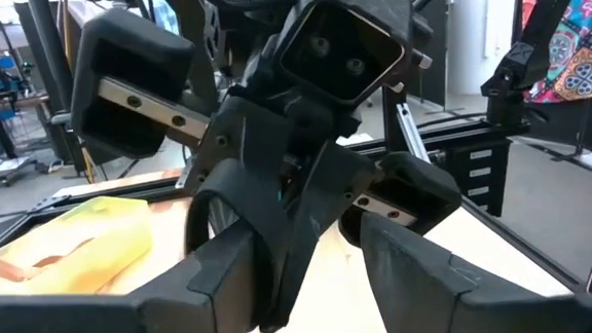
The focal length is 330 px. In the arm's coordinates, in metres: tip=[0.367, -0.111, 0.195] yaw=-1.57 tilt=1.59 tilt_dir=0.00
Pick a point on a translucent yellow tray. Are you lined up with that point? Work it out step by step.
Translucent yellow tray: at (69, 256)
Going straight down, the gripper lands at: (315, 259)
Offset right in the picture: about -0.282 m
Offset up in the picture: about 0.239 m
Picture right, in the arm's axes = (cos(yaw), sin(yaw)) = (cos(-1.57), sin(-1.57)) = (0.001, -1.000)
Picture up, in the arm's axes = (-sin(yaw), cos(yaw)) = (1.000, 0.001)
Move = offset right * picture right + offset up * picture up = -0.282 * (0.001, -1.000) + 0.239 * (1.000, 0.001) = (0.239, 0.282) m
Target = tip + move = (0.367, -0.111) + (0.239, 0.282) = (0.606, 0.171) m
Length of the move = sqrt(0.239^2 + 0.282^2) = 0.370 m
Lined up (within 0.02 m)? 0.370 >= 0.02, so no
